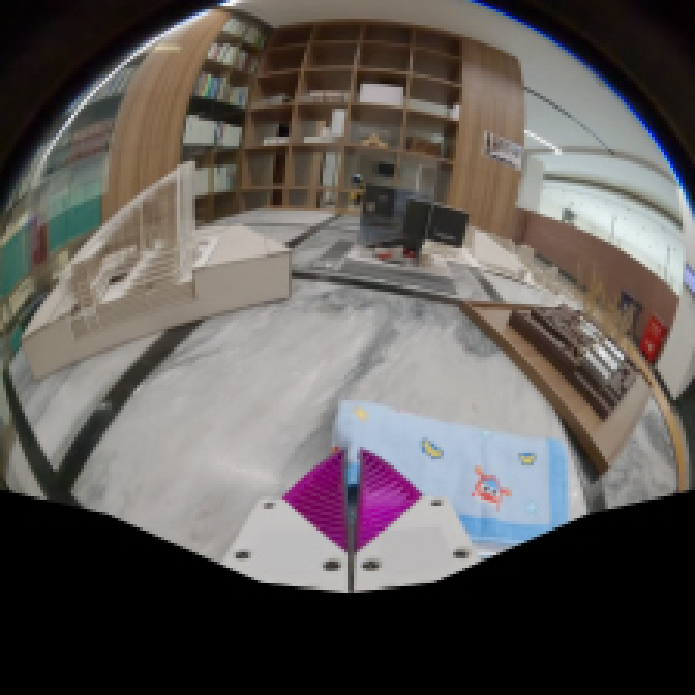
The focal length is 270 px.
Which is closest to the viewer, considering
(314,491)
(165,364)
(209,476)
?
(314,491)

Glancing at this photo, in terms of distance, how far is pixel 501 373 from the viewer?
1.173 ft

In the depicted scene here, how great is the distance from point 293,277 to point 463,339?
370 mm

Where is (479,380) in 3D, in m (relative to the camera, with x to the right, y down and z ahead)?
(0.180, 0.046, 0.341)

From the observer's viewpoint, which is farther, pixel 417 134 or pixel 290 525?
pixel 417 134

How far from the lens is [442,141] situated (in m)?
2.508

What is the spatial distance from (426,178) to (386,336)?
5.958 m

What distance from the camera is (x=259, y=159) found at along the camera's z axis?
261.0 centimetres

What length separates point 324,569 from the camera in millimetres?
60

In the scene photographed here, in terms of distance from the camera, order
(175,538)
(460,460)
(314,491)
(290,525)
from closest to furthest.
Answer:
(290,525), (314,491), (175,538), (460,460)

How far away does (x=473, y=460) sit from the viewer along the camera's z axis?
0.215 metres

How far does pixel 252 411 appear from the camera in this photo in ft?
0.853

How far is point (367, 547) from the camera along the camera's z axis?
2.72 inches

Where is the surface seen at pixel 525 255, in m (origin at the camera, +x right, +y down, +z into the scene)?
(0.988, -0.505, 1.207)

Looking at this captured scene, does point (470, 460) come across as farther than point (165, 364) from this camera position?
No

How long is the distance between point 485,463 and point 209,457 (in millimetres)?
252

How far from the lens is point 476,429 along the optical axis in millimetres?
246

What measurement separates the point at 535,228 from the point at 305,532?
709.7 centimetres

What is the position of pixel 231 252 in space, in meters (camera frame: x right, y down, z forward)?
(-0.197, -0.159, 0.410)

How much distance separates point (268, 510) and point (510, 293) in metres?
0.823

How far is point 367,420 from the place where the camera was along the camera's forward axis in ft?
0.805

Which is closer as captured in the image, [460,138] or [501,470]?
[501,470]

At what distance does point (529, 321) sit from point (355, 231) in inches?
33.20
